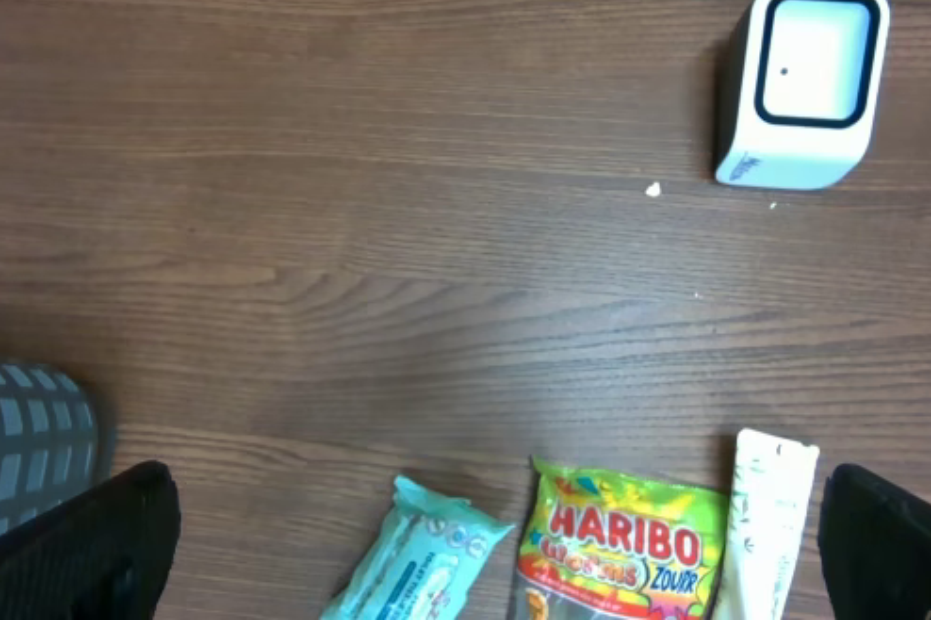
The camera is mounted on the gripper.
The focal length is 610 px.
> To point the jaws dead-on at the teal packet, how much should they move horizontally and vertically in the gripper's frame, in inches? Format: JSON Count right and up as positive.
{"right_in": -1.3, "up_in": -9.7}
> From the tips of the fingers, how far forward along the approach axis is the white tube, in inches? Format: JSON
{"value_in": 9.4}
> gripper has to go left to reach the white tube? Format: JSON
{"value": false}
